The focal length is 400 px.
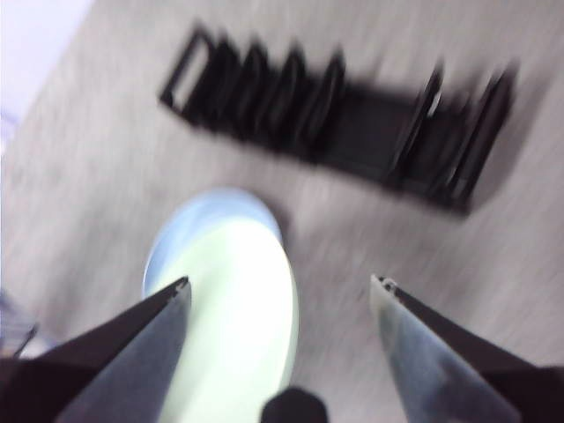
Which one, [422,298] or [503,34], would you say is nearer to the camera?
[422,298]

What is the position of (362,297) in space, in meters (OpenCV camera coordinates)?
(0.077, 0.092, 0.418)

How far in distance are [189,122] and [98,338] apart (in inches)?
20.20

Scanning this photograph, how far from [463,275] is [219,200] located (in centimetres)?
29.5

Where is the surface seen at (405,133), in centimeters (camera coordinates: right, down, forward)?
(11.2, -7.4, 38.2)

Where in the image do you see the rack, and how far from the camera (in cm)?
(353,123), 47.8 cm

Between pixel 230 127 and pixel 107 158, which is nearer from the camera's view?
pixel 230 127

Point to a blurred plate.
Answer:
(233,307)

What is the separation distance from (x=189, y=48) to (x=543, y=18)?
420 millimetres

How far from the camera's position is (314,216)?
0.47 meters

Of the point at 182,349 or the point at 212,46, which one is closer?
the point at 182,349

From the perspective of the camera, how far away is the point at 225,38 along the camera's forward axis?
516 mm

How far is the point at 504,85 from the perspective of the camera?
347 millimetres

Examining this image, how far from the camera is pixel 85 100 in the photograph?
726mm

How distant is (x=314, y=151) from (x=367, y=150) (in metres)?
0.06

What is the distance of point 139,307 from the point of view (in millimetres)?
102

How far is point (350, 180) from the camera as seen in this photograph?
0.47m

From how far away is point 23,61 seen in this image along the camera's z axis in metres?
0.78

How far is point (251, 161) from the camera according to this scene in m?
0.53
